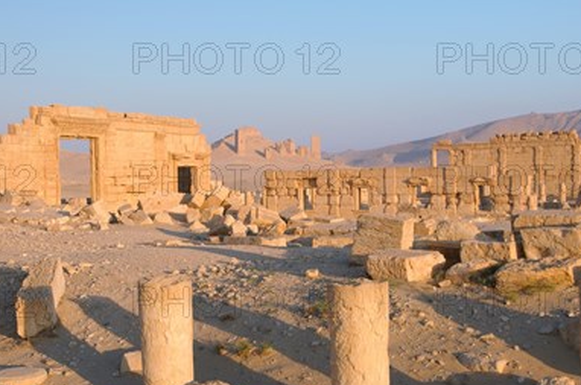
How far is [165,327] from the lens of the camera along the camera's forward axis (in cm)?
708

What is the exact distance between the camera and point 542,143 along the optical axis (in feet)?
119

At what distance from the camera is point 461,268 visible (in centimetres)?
923

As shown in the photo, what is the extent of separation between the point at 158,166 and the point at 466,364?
785 inches

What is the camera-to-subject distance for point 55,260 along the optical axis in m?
10.1

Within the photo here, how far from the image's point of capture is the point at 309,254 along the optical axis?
11695 millimetres

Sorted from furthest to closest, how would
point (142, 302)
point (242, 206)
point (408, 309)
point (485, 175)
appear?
1. point (485, 175)
2. point (242, 206)
3. point (408, 309)
4. point (142, 302)

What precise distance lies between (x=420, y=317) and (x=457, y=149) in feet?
105

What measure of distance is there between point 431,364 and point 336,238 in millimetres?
6751

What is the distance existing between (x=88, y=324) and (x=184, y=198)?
1507 centimetres

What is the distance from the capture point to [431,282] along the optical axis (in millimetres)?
9416

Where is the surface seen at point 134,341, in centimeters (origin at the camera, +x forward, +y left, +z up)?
(859, 181, -173)

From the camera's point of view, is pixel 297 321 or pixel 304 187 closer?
pixel 297 321

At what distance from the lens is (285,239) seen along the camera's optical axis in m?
14.5

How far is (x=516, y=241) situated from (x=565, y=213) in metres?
0.99

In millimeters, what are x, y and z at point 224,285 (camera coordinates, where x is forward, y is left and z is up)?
(9732, 867, -1215)

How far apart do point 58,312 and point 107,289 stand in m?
0.79

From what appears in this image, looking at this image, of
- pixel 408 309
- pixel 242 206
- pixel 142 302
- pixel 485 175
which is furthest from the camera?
pixel 485 175

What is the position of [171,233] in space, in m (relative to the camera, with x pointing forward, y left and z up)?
(17.37, 2.78, -0.96)

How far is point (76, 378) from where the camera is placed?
7818mm

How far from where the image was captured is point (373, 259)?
953cm

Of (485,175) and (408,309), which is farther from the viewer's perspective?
(485,175)
